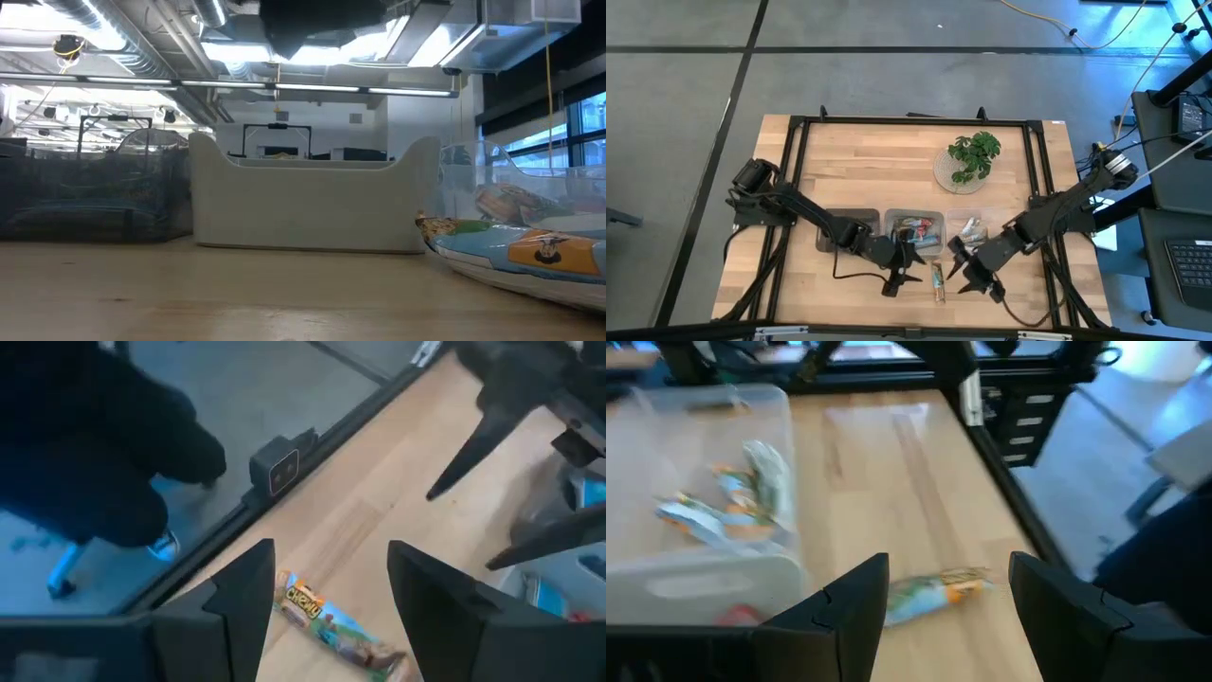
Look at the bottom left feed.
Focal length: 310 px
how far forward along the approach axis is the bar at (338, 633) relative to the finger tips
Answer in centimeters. 10.0 centimeters
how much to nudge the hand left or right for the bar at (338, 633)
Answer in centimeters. right by 1.7 centimeters
